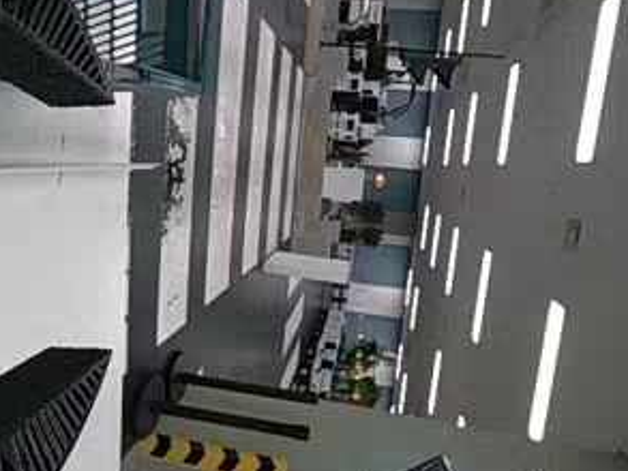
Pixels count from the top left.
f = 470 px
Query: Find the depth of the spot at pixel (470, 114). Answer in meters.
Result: 8.588 m
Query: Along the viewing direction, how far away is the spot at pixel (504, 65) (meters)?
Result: 6.564 m
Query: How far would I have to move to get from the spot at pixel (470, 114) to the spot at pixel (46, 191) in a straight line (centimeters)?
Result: 896.9 cm
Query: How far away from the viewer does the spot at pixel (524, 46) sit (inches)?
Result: 228.4 in
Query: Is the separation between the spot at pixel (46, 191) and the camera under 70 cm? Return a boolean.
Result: True
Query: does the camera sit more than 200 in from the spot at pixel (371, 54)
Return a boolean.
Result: True
